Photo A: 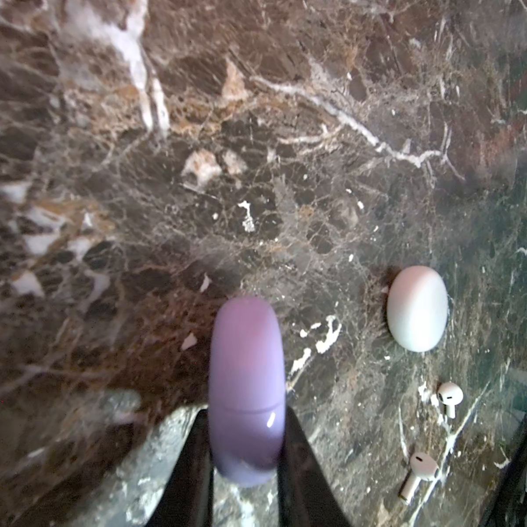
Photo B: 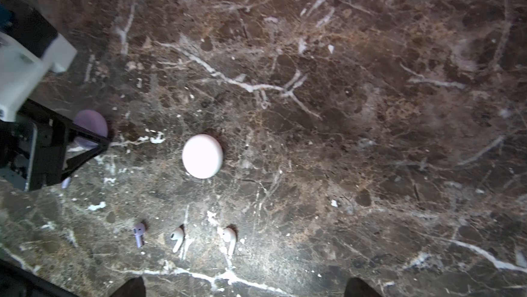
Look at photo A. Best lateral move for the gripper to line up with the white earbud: right.
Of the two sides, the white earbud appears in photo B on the left.
